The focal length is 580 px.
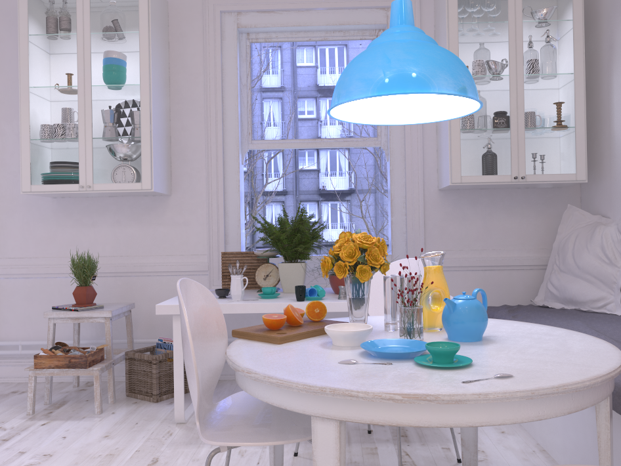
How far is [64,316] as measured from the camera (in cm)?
339

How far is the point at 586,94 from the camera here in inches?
147

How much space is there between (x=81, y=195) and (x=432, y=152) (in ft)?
7.70

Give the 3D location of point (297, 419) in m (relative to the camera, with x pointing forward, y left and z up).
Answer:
(1.68, 0.04, -0.53)

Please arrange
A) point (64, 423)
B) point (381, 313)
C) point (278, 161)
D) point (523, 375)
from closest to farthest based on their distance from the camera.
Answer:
point (523, 375) → point (381, 313) → point (64, 423) → point (278, 161)

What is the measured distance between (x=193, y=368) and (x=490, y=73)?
2.74 metres

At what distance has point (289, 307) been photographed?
1952 millimetres

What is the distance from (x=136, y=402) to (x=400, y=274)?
2.26 metres

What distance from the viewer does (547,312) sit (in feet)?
10.9

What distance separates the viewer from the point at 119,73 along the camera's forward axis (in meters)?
3.56

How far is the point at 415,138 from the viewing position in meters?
3.88

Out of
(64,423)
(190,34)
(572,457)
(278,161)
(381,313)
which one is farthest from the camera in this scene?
(278,161)

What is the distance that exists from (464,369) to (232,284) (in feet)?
5.98

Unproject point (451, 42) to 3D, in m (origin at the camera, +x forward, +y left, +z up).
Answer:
(3.48, -0.85, 1.15)

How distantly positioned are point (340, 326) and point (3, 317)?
309 cm

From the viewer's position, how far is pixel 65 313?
3390 mm

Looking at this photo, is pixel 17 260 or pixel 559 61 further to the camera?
pixel 17 260

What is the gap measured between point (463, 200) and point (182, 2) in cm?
232

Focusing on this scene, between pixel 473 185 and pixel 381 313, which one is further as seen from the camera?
pixel 473 185

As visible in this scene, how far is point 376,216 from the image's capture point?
7.23 m

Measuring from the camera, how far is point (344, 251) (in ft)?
6.44

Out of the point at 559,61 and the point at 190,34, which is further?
the point at 190,34

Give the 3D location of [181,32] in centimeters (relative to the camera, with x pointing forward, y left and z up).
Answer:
(394, 87, 136)
